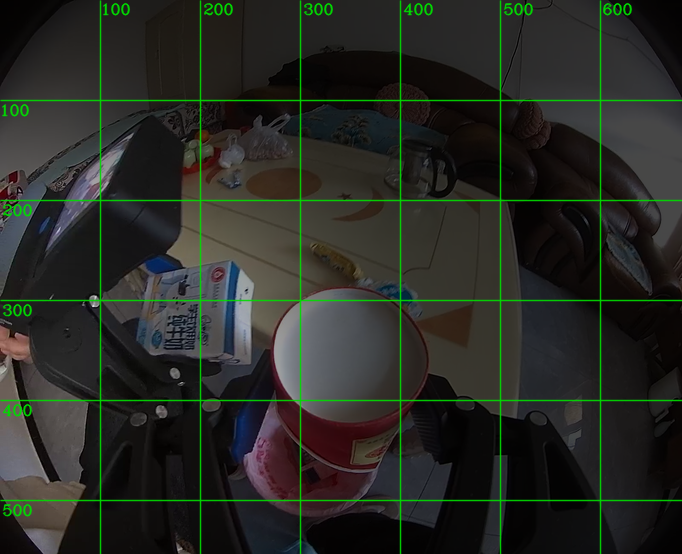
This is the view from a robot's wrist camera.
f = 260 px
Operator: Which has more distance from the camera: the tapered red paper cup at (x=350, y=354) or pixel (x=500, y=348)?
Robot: Pixel (x=500, y=348).
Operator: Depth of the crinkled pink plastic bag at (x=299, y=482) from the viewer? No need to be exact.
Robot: Roughly 528mm.
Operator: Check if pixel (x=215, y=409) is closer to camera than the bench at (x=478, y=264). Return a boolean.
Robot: True
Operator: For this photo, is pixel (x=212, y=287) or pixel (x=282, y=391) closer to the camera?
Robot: Pixel (x=282, y=391).
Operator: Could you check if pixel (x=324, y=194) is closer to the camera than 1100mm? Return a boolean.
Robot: True
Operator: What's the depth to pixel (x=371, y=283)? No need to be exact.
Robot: Roughly 413mm.
